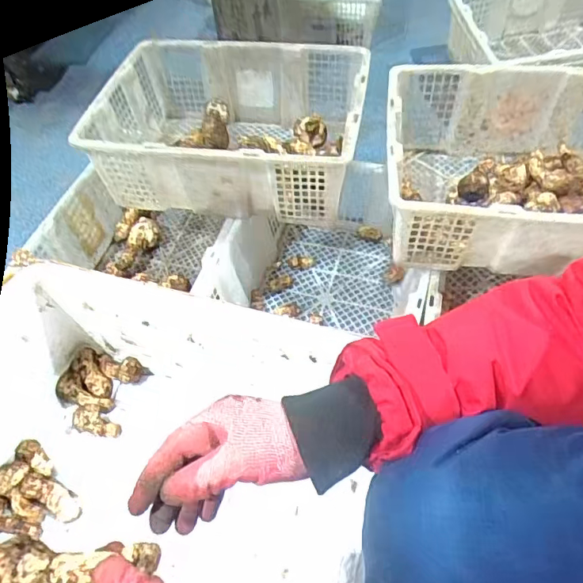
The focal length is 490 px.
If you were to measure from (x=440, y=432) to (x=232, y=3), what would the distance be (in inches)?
44.23

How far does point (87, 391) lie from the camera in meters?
0.76

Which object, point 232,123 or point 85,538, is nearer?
point 85,538

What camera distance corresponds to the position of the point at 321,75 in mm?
997

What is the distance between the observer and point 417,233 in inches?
28.21

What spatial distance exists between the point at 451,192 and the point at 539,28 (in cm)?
88.3

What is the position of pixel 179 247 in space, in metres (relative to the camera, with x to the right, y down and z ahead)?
(-0.245, -0.096, 1.068)

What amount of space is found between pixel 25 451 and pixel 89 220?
0.50m

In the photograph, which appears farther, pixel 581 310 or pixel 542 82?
pixel 542 82

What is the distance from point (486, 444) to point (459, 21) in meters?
1.28

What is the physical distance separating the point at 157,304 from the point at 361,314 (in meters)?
0.42

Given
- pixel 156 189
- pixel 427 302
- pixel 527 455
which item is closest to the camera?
pixel 527 455

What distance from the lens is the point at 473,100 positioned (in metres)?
0.86

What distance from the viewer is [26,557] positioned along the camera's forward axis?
0.926 feet

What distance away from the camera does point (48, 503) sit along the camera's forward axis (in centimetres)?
67.0

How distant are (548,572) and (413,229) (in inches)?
20.30

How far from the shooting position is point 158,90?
1043 millimetres

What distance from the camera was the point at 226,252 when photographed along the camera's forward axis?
2.822 feet

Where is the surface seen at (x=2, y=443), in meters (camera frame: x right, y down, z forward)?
(-0.416, 0.219, 0.704)

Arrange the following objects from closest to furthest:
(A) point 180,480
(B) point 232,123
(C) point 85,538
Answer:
(A) point 180,480 → (C) point 85,538 → (B) point 232,123

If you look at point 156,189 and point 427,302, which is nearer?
point 427,302

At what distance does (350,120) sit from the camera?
78.4 cm

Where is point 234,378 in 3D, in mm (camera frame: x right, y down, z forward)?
(-81, 122, 688)
